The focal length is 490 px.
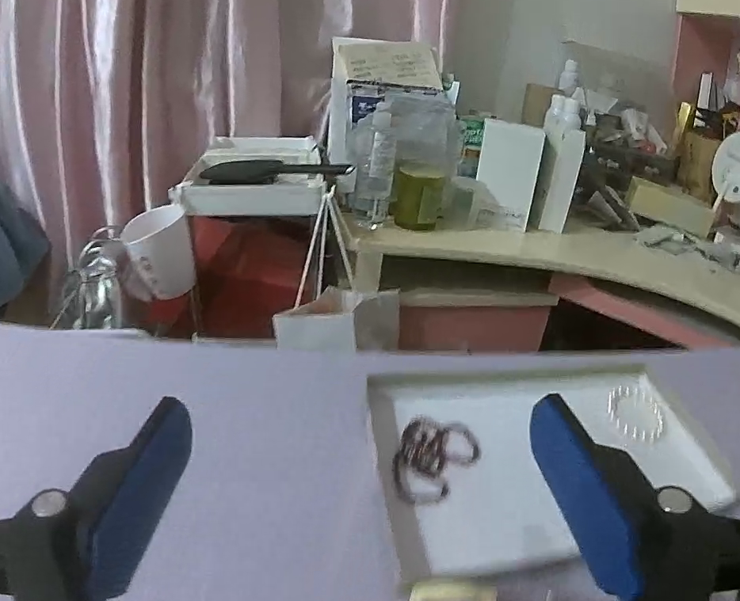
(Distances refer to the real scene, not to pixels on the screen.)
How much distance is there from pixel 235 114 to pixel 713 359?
3.077 ft

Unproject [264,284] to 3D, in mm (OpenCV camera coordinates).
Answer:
(-159, -23, 721)

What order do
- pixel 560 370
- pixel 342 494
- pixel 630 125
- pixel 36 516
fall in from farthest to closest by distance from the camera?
1. pixel 630 125
2. pixel 560 370
3. pixel 342 494
4. pixel 36 516

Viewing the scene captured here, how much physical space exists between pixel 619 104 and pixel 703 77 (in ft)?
1.25

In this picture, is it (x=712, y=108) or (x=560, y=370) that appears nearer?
(x=560, y=370)

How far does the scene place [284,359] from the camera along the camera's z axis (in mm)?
452

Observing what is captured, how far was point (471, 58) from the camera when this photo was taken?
1.00 metres

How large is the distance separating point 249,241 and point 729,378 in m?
0.76

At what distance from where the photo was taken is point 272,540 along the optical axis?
284mm

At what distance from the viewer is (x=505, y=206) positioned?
2.737 feet

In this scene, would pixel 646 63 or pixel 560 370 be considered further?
pixel 646 63

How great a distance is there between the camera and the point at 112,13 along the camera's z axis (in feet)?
2.36

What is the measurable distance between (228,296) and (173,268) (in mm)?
121

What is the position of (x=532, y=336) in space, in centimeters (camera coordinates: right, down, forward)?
(30.8, 7.1, 89.1)

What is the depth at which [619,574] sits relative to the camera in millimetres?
66

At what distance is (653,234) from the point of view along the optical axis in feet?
2.98

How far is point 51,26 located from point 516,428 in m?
1.09

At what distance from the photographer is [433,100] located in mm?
768

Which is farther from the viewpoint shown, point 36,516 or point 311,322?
point 311,322

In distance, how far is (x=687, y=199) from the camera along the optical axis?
91.1cm

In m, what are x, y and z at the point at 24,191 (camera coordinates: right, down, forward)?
(-0.803, -0.244, 0.902)

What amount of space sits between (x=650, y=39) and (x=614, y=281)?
750 millimetres

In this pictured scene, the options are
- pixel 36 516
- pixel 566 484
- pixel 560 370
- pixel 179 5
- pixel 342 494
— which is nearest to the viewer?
pixel 36 516
